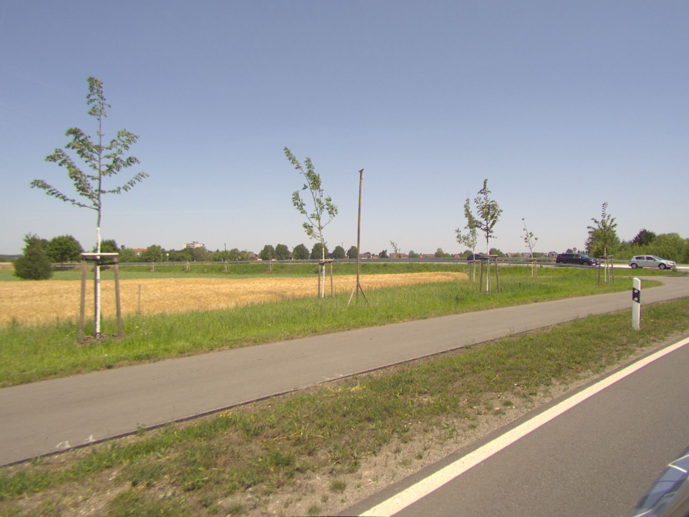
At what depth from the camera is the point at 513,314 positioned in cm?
1215

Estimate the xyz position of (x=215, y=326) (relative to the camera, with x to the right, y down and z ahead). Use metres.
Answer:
(-3.03, 1.53, 10.03)

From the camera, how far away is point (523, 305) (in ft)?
48.6

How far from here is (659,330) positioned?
328 inches

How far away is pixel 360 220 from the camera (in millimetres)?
14239

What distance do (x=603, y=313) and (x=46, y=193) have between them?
13.4 metres

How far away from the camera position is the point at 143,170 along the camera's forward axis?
914cm

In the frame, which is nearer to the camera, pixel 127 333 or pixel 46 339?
pixel 46 339

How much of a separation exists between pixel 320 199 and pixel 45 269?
58.5 meters

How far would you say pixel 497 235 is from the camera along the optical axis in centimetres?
1872

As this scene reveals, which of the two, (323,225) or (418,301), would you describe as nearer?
(418,301)

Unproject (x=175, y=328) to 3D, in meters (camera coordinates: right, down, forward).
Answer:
(-3.87, 1.55, 9.78)

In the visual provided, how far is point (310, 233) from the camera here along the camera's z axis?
18579 millimetres

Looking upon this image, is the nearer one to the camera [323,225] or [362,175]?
[362,175]

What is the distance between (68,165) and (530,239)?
119 feet

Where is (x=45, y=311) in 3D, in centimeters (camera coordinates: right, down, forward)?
(-980, 169, 1393)

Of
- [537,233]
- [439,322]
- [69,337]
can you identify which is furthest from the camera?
[537,233]

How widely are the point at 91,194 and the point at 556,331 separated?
9.58m

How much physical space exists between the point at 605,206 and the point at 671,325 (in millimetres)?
20757

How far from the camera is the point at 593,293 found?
19586mm

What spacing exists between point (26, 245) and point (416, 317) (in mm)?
66638

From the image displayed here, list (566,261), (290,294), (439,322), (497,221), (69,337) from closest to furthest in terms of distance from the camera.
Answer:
(69,337) → (439,322) → (497,221) → (290,294) → (566,261)

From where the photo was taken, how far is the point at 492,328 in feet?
32.0
